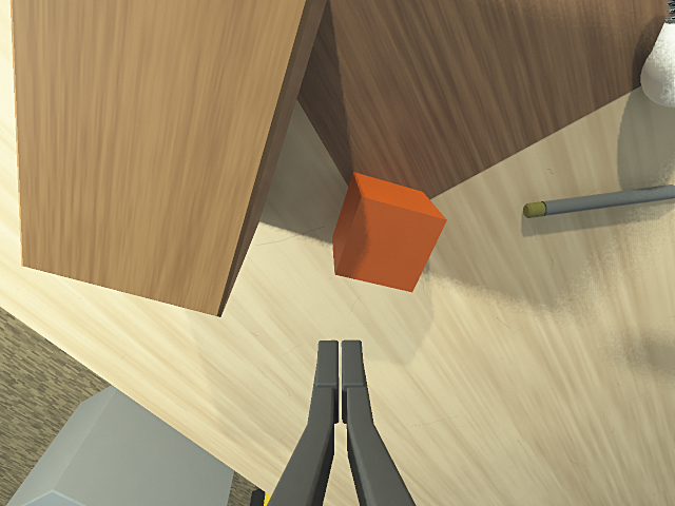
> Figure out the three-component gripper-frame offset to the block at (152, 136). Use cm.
left by 4.6; up by 7.5; forward by 0.1
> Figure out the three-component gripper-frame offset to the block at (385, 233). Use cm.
right by 2.0; up by 2.7; forward by 4.5
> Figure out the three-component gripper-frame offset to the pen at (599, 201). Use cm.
right by 13.5; up by 2.7; forward by 8.2
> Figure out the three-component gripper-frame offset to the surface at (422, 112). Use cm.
right by 3.9; up by 7.0; forward by 8.6
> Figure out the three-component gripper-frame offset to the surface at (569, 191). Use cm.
right by 12.2; up by 3.0; forward by 8.9
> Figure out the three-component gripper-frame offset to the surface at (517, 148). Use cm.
right by 8.8; up by 5.3; forward by 8.8
